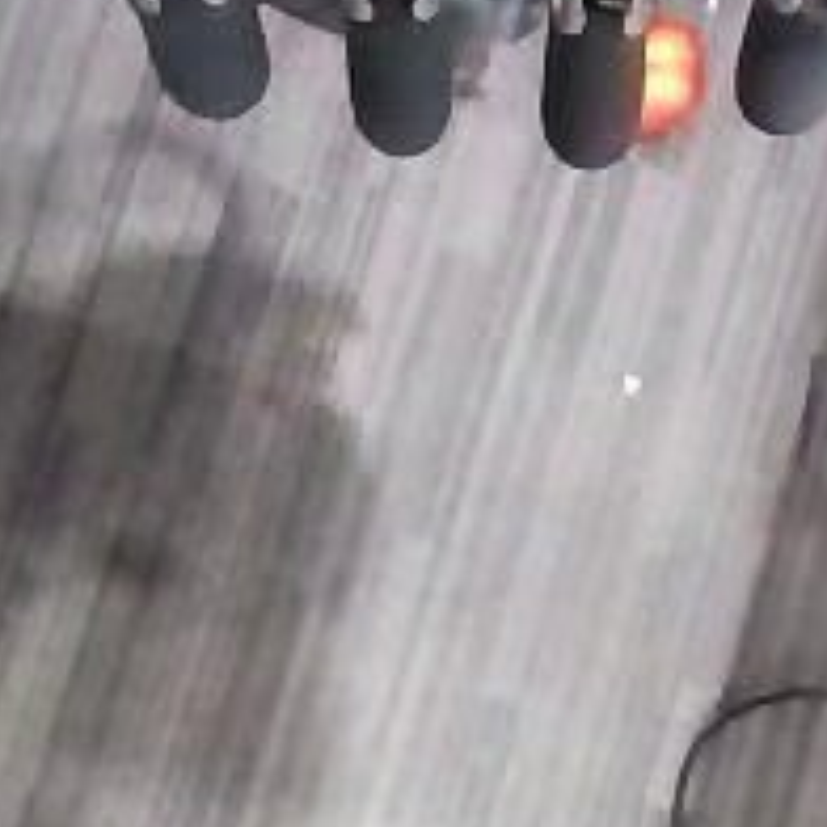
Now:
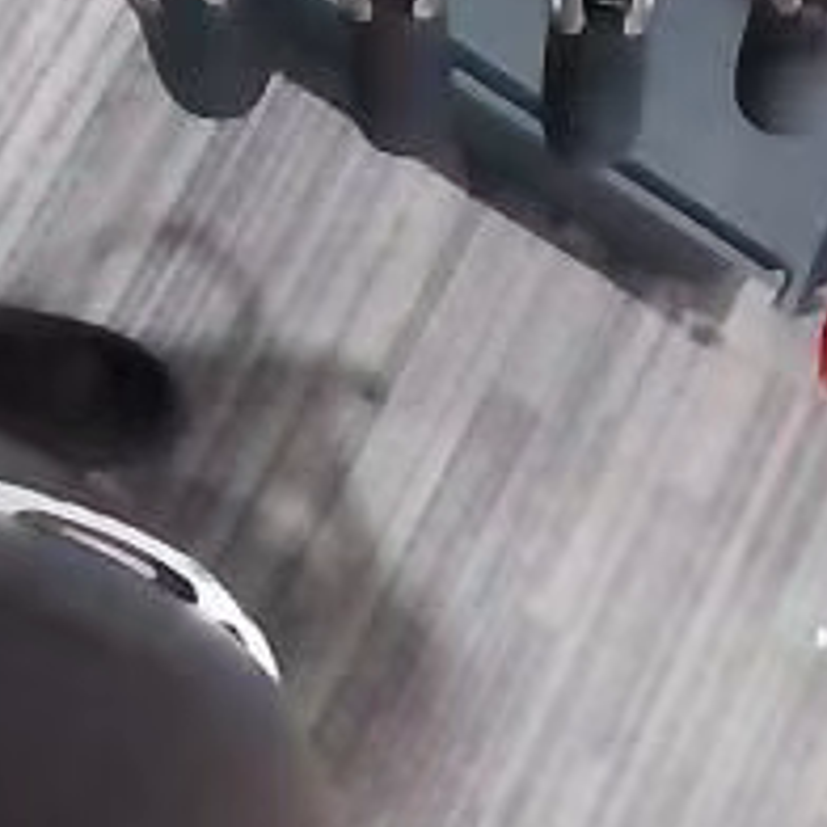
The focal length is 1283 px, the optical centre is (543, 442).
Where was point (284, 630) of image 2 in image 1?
[61, 454]
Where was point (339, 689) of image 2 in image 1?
[132, 505]
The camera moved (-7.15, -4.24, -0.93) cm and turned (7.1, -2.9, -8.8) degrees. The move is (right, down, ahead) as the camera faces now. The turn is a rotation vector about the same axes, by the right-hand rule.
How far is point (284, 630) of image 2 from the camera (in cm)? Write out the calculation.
In image 1: (61, 454)
Lens distortion: small
Corrected for the turn = (61, 454) rotated by (-7.1, 2.9, 8.8) degrees = (123, 543)
Shift in x = 123 - 284 = -161 px
Pixels from centre = 123 - 543 = -420 px
Depth = (focal length * move right - pixels from centre * move ahead) / shift = (1283 * (-7.15) - (-420) * (-0.93)) / (-161) = (-9173.45 - 390.6) / (-161) = -9564.05 / (-161) = 59.4 cm
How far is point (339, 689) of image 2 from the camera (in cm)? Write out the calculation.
In image 1: (132, 505)
Lens distortion: small
Corrected for the turn = (132, 505) rotated by (-7.1, 2.9, 8.8) degrees = (181, 605)
Shift in x = 181 - 339 = -158 px
Pixels from centre = 181 - 543 = -362 px
Depth = (focal length * move right - pixels from centre * move ahead) / shift = (1283 * (-7.15) - (-362) * (-0.93)) / (-158) = (-9173.45 - 336.66) / (-158) = -9510.11 / (-158) = 60.2 cm
